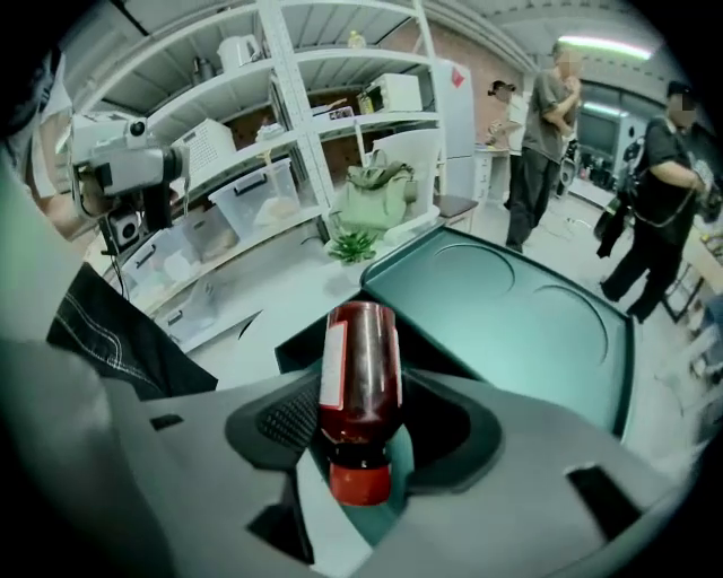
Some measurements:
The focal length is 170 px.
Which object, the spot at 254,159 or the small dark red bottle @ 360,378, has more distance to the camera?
spot at 254,159
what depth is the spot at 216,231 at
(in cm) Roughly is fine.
70
